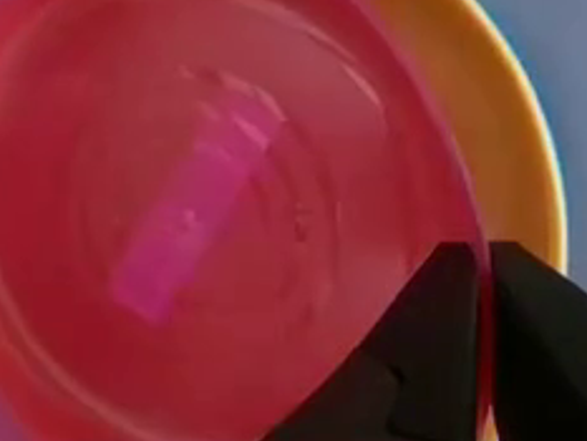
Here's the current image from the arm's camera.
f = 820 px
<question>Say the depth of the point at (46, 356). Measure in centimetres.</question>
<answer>14.6 centimetres</answer>
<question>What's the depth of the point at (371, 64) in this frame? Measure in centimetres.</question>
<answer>12.2 centimetres</answer>
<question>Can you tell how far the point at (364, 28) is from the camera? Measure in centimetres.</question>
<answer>12.0 centimetres</answer>
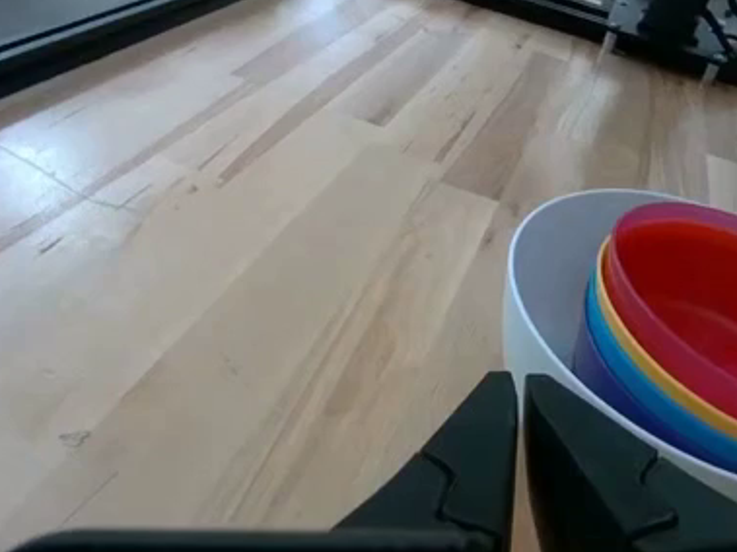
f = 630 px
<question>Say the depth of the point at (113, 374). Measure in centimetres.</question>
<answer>24.4 centimetres</answer>
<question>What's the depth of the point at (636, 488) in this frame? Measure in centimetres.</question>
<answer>6.1 centimetres</answer>
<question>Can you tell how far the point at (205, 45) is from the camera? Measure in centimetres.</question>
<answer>49.1 centimetres</answer>
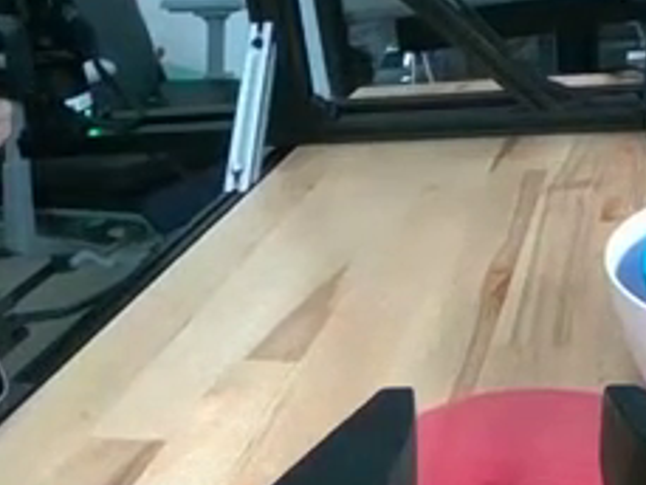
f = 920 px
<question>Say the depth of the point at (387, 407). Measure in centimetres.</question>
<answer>9.9 centimetres</answer>
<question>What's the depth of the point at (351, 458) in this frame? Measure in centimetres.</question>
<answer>8.4 centimetres</answer>
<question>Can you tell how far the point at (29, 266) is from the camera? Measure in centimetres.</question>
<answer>188.6 centimetres</answer>
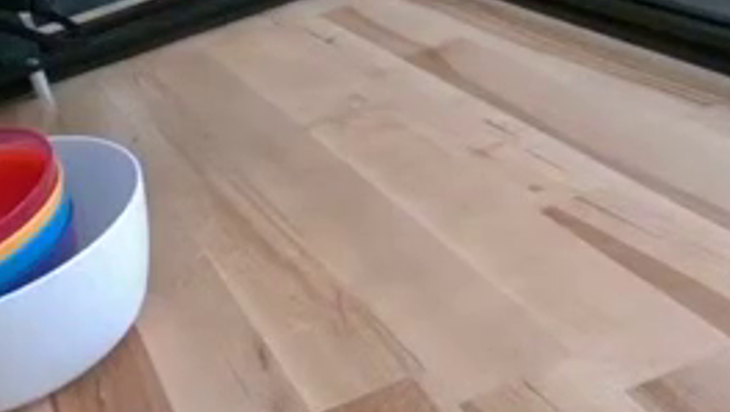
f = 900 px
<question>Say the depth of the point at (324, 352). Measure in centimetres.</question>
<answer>34.6 centimetres</answer>
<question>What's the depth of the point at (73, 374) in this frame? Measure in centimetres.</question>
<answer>33.4 centimetres</answer>
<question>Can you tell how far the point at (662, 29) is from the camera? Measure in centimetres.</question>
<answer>55.5 centimetres</answer>
